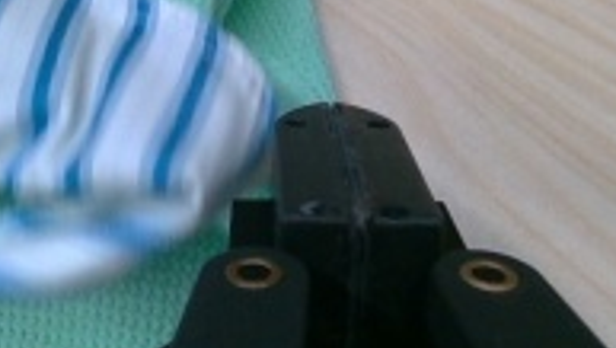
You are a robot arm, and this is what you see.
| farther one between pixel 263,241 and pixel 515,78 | pixel 515,78 |
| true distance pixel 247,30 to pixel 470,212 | 2.5 inches |
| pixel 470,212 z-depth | 5.8 inches |
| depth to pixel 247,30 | 6.3 inches |
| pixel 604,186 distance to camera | 5.9 inches |
